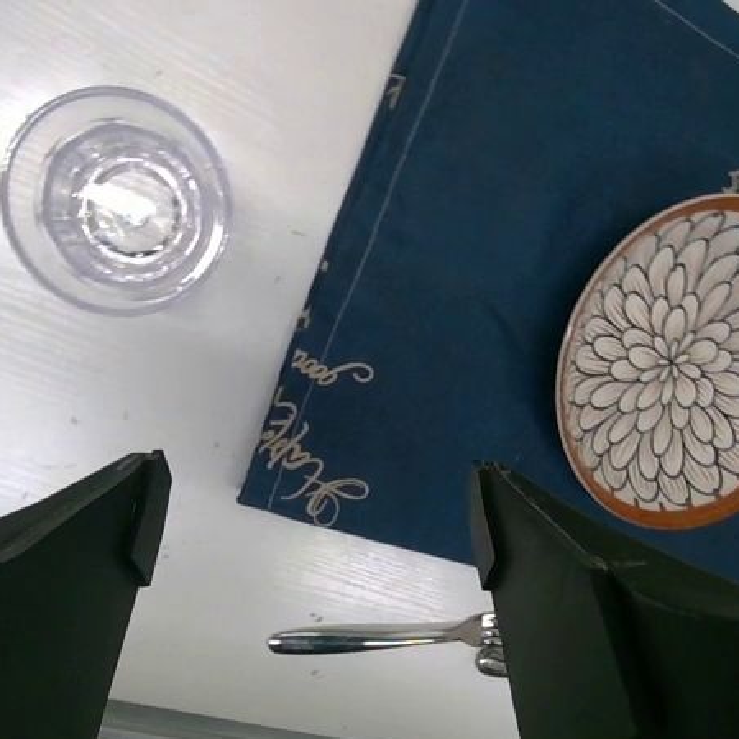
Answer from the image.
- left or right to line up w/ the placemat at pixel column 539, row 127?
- Right
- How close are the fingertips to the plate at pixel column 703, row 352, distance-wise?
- 36.6 centimetres
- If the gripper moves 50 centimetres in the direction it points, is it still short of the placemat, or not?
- No
